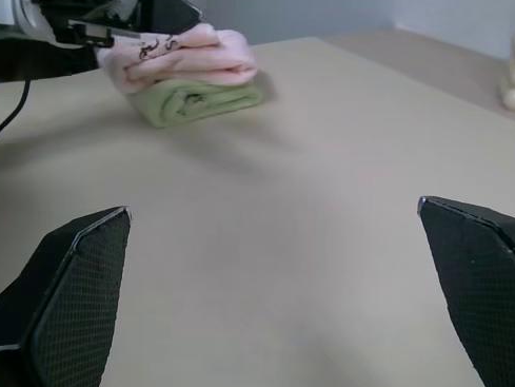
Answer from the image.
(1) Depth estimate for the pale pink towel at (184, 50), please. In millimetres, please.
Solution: 481 millimetres.
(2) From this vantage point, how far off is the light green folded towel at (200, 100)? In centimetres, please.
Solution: 49.7 centimetres.
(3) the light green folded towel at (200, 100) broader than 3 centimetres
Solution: Yes.
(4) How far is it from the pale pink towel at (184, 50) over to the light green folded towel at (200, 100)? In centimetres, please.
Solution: 6.0 centimetres.
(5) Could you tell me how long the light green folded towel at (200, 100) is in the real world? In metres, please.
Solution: 0.155 metres.
